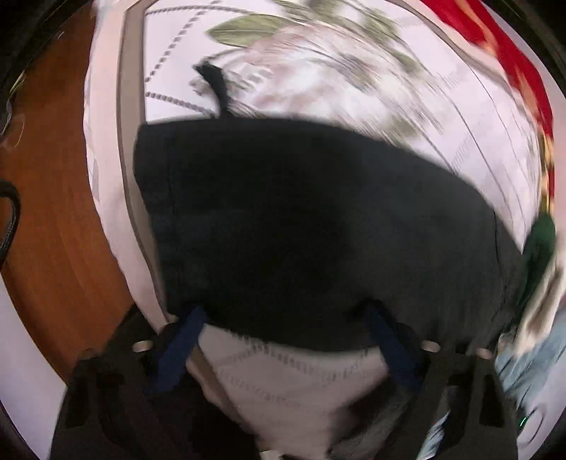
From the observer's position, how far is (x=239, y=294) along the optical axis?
116 millimetres

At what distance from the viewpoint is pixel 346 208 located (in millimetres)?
109

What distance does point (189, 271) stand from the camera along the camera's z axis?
111mm

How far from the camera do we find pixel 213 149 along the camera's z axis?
94mm

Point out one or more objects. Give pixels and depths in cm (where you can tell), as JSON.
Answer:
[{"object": "jacket", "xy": [301, 226], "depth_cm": 10.9}, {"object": "brown wooden floor", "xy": [53, 230]}, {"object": "white bedspread", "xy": [318, 78], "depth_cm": 11.2}]

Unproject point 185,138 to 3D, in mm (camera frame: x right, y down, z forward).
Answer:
(-49, -49, 92)

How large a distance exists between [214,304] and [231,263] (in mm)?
29

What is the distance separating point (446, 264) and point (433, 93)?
15.4 centimetres

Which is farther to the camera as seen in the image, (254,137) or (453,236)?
(453,236)

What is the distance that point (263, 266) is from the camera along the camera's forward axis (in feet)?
0.371

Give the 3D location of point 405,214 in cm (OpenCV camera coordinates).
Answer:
(7.3, -1.4, 11.8)

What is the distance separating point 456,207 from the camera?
0.424 feet

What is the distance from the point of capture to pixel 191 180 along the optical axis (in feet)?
0.322

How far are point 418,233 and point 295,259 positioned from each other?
0.084m

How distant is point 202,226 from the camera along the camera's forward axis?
4.10 inches

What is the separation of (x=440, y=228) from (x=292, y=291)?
114 millimetres
